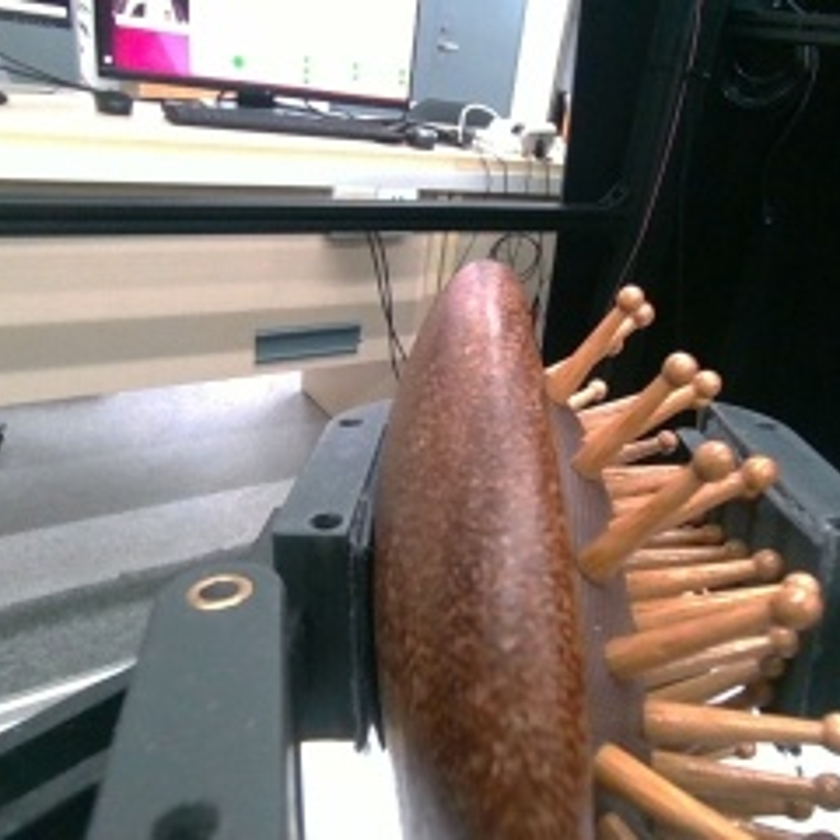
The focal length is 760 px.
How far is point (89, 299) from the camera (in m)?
1.201
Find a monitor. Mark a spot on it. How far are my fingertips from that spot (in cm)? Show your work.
Where the fingertips would meet: at (538, 471), depth ≈ 11.4 cm
Monitor: at (327, 50), depth ≈ 152.8 cm
Ahead = object depth − fingertip depth = 152.8 − 11.4 = 141.4 cm
Right of the fingertips ≈ -30.7 cm
Down from the fingertips ≈ -75.6 cm
Distance = √(ahead² + right² + down²) = √(141.4² + (-30.7)² + (-75.6)²) = 163.3 cm
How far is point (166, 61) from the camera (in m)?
1.402
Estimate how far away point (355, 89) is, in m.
1.587
